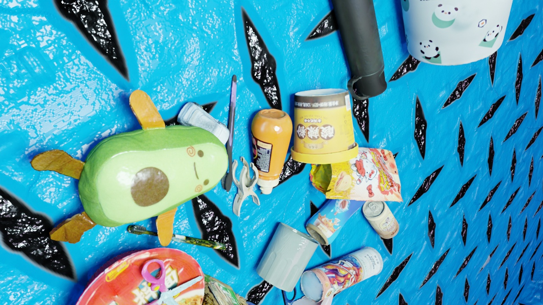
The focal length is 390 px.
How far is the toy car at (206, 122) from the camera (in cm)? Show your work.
Endpoints: (180, 110), (229, 134)
Real size ~ 8.0 cm
Size in the image = sqrt((229 - 180)**2 + (134 - 110)**2) = 55 px
Depth = focal length * real size / size in the image = 390 * 8.0 / 55 = 56.7 cm
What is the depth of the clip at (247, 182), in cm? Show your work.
Endpoints: (236, 160), (236, 215)
Real size ~ 9.3 cm
Size in the image = 215 - 160 = 55 px
Depth = focal length * real size / size in the image = 390 * 9.3 / 55 = 65.9 cm
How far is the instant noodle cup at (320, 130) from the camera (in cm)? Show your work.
Endpoints: (324, 88), (324, 164)
Real size ~ 13.2 cm
Size in the image = 164 - 88 = 76 px
Depth = focal length * real size / size in the image = 390 * 13.2 / 76 = 67.7 cm
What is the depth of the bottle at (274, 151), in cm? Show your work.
Endpoints: (270, 108), (270, 193)
Real size ~ 14.2 cm
Size in the image = 193 - 108 = 85 px
Depth = focal length * real size / size in the image = 390 * 14.2 / 85 = 65.2 cm
